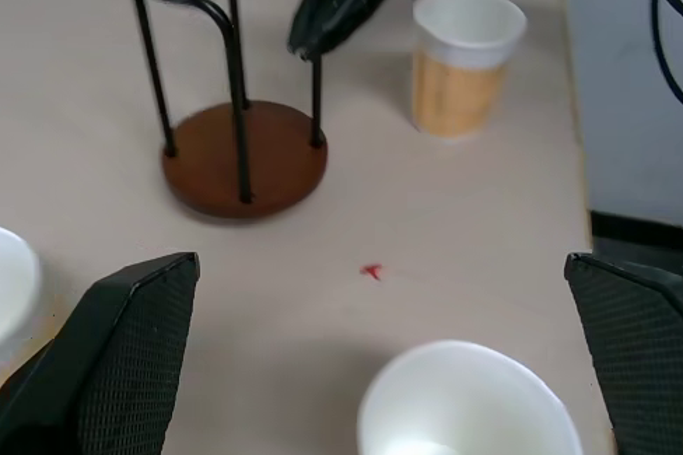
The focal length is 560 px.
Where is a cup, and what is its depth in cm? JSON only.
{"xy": [470, 31], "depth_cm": 38.4}
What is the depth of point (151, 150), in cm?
38.8
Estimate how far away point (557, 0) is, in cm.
51.2
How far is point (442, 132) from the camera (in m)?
0.397
